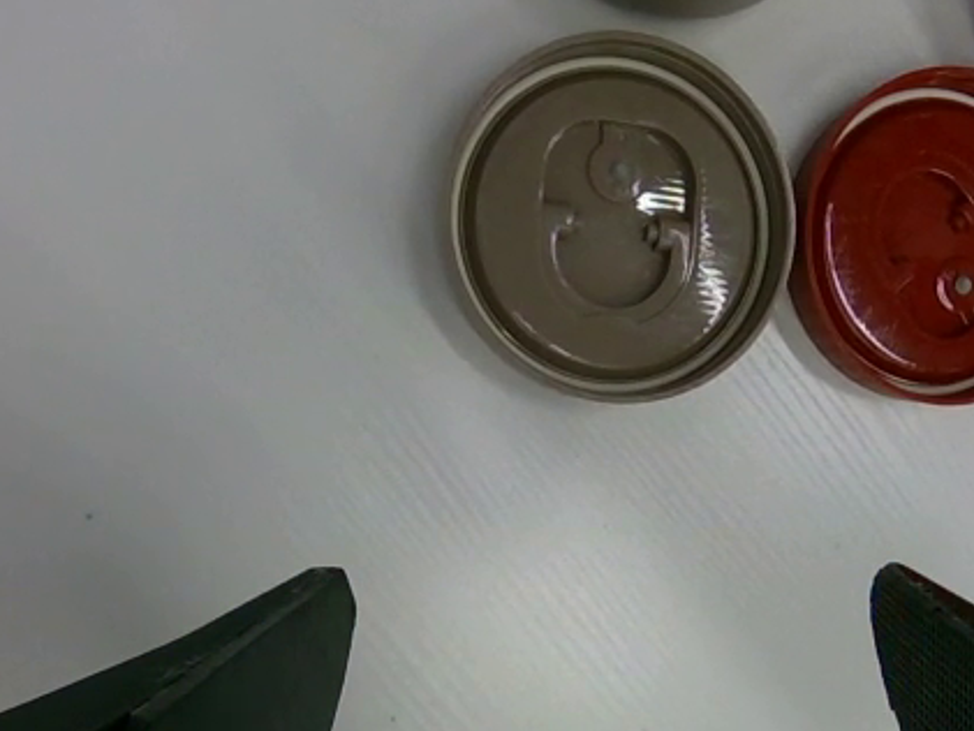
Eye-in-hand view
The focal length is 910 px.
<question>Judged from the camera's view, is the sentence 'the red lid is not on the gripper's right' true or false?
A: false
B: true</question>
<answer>A</answer>
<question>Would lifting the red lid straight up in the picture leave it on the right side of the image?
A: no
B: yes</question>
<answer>B</answer>
